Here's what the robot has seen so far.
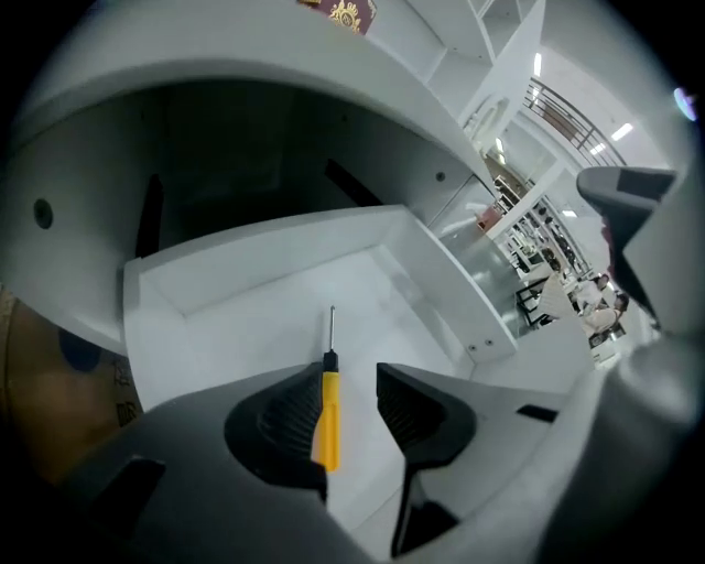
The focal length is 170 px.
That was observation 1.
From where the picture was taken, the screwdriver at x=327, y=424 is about 4.6 inches away.
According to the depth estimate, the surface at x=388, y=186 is 11.1 inches from the camera.
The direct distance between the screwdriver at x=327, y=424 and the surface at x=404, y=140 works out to 15.5 inches.
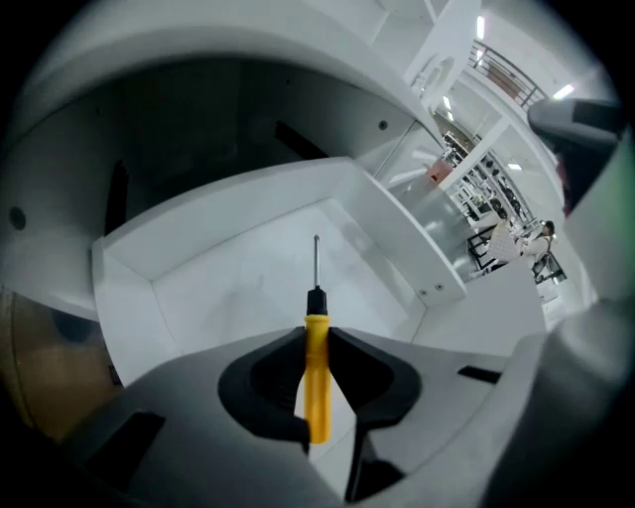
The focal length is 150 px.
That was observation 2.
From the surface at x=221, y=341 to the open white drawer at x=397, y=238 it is 10.9 inches.
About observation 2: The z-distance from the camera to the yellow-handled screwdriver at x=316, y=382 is 3.5 inches.
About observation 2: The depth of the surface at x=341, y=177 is 9.6 inches.
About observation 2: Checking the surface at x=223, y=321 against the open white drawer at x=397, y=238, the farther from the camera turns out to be the open white drawer at x=397, y=238.
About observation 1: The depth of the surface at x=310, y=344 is 6.6 inches.
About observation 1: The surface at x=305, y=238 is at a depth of 6.5 inches.
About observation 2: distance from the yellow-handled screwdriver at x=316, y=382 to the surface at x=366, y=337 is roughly 2.1 inches
